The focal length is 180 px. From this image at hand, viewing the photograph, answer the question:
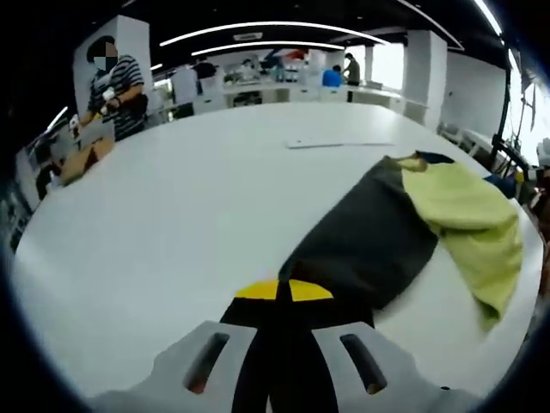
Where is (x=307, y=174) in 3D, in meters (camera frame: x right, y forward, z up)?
(0.040, 0.294, 0.049)

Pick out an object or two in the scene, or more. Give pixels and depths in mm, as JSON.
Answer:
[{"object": "thin pale strip", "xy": [339, 144], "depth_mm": 391}, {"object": "large white round-edged table", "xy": [172, 197], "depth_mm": 275}]

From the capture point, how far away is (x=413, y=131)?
0.528 meters

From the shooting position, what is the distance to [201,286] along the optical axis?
15.8cm

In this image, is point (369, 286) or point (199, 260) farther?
point (199, 260)

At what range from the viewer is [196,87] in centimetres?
166.8

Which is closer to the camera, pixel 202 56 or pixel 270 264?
pixel 270 264

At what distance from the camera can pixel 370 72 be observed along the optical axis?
3.698 metres

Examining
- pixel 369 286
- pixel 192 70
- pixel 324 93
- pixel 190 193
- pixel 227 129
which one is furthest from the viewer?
pixel 324 93

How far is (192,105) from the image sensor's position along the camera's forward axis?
1.777m

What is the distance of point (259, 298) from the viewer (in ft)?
0.287

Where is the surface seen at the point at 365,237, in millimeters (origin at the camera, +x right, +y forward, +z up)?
(86, 174, -34)

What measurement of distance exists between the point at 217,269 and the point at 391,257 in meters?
0.176

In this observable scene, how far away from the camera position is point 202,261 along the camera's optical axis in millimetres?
182

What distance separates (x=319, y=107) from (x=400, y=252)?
73.6 centimetres

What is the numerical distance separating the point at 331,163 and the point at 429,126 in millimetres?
3715

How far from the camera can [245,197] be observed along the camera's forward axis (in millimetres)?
260

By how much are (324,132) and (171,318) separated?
49.4 centimetres
